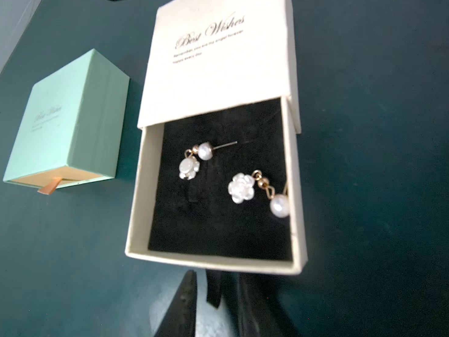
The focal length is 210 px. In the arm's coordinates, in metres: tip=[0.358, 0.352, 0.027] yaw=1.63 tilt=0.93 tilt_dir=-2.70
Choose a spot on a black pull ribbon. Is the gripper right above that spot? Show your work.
Black pull ribbon: at (213, 291)
Spot straight below the gripper: (221, 281)
Gap right in the picture ≈ -0.004 m
Gap up in the picture ≈ -0.005 m
Picture right, in the arm's axes = (cos(yaw), sin(yaw)) = (cos(1.63), sin(1.63)) = (-0.059, 0.998)
Picture up, in the arm's axes = (-sin(yaw), cos(yaw)) = (-0.998, -0.059)
Move = gap right * picture right + gap up * picture up = -0.004 * (-0.059, 0.998) + (-0.005) * (-0.998, -0.059) = (0.005, -0.004) m
Target = tip + move = (0.358, 0.352) + (0.005, -0.004) = (0.363, 0.348) m
Length of the move = sqrt(0.005^2 + (-0.004)^2) = 0.006 m
Lined up (within 0.02 m)? 0.006 < 0.02, so yes
